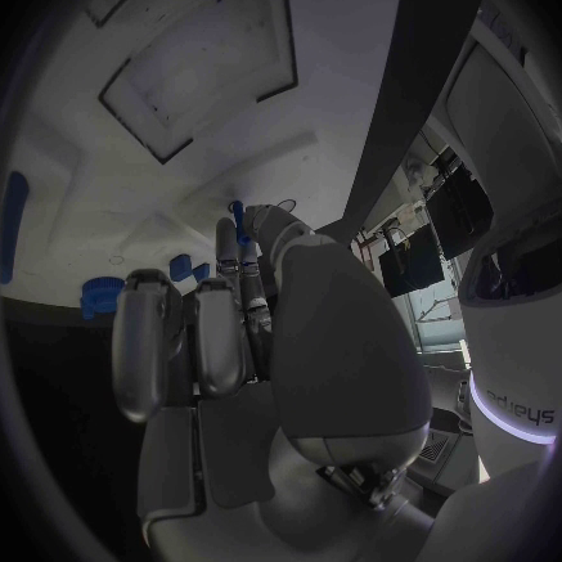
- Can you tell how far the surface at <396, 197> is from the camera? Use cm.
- It's about 103.0 cm away.
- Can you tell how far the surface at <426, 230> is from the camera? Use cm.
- Its depth is about 103.4 cm.
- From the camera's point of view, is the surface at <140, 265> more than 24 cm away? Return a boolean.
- false
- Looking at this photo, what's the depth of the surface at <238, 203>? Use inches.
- Its depth is about 5.2 in.
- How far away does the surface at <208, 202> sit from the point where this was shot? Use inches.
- That's 4.8 in.
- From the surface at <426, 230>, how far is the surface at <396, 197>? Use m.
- Roughly 0.336 m in a straight line.
